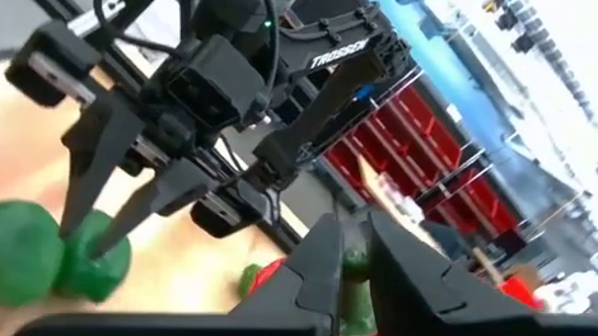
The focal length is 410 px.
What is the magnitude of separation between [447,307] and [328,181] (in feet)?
14.235

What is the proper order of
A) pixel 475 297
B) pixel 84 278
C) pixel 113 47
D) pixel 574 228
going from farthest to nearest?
pixel 574 228 → pixel 113 47 → pixel 84 278 → pixel 475 297

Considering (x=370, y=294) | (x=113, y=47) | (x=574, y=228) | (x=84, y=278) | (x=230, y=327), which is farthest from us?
(x=574, y=228)

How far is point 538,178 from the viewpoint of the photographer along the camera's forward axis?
4.389 metres

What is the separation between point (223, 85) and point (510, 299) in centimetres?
21.4

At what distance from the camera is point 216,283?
0.557m

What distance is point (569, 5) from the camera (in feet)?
11.294

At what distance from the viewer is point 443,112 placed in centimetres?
423.2

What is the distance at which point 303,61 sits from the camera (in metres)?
0.413

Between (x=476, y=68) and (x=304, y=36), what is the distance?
438.6 centimetres

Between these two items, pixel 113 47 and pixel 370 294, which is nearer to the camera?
pixel 370 294

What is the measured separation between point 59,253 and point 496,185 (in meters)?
4.724

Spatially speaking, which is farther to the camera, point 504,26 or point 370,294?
point 504,26

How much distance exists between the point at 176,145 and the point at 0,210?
0.505 ft

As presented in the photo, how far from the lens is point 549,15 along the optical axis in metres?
3.706

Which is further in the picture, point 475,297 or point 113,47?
point 113,47

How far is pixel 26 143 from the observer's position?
0.449 meters

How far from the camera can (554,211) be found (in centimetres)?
440.6

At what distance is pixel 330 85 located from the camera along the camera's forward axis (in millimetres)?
627

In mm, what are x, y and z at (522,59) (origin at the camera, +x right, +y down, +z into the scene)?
(2258, -1100, 4040)

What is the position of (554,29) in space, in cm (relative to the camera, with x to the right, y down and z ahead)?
(243.1, -131.6, 378.3)

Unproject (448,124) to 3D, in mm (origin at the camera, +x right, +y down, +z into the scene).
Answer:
(1570, -462, 4255)

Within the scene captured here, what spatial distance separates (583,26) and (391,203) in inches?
99.72
